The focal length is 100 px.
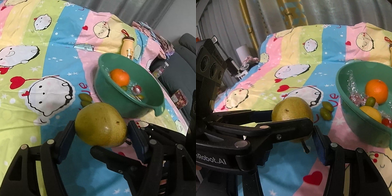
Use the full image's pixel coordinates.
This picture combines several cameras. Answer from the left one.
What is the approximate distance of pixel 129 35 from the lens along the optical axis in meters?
0.47

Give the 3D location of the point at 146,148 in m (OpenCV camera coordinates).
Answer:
(0.040, 0.042, 0.067)

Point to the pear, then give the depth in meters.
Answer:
[101,125], 0.094 meters

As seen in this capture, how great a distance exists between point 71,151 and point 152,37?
0.82 m

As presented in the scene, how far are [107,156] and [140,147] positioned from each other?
0.03m

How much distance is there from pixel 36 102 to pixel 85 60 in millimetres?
225

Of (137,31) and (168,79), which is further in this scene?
(168,79)

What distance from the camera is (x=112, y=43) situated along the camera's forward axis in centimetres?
45.2

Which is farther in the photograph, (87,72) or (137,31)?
(137,31)

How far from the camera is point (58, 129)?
153 millimetres

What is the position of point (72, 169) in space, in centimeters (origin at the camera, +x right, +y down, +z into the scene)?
(-4.1, 10.8, 11.8)

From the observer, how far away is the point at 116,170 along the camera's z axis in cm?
7.6

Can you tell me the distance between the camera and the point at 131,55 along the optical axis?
45.4cm

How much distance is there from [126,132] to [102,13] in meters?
0.51

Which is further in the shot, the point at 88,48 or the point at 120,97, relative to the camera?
the point at 88,48

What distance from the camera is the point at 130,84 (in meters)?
0.32

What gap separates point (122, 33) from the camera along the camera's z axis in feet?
1.46

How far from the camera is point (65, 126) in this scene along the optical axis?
162 mm
